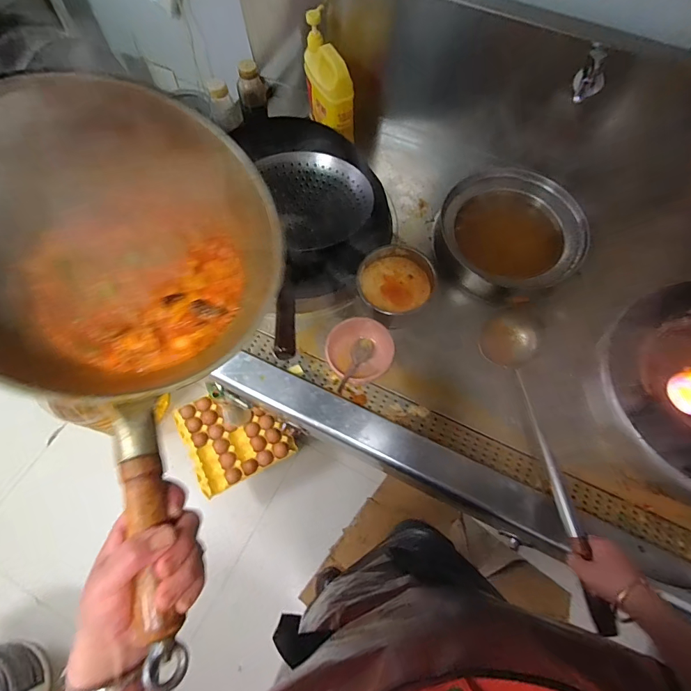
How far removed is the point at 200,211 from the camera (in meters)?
0.460

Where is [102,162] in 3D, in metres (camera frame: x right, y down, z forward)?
(-0.250, -0.188, 0.403)

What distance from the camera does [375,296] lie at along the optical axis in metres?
0.767

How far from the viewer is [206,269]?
1.472 ft

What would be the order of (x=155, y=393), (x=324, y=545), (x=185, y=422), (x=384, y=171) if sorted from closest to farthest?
(x=155, y=393) → (x=384, y=171) → (x=185, y=422) → (x=324, y=545)

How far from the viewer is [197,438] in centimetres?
119.3

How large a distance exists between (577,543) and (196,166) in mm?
715

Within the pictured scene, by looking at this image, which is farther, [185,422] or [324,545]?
[324,545]

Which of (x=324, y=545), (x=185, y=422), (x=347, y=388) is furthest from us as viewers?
(x=324, y=545)

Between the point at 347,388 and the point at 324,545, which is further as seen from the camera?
the point at 324,545

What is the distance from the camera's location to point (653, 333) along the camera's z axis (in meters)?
0.807

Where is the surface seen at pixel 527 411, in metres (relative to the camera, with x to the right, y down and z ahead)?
(0.346, 0.125, 0.744)

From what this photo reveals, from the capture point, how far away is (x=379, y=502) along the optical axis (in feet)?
4.377

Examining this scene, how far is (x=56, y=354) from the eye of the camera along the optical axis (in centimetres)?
37.7

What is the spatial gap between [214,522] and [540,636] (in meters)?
1.263

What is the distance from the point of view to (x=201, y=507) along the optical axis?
1303 mm

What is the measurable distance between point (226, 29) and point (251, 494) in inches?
55.33

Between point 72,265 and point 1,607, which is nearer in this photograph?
point 72,265

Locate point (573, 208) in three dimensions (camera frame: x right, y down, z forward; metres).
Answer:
(0.494, -0.297, 0.849)

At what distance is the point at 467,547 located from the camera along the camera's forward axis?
1.276 metres

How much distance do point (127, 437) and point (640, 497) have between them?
2.699 ft

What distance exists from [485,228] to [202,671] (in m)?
1.452

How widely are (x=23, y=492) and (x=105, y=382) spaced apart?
146.0cm
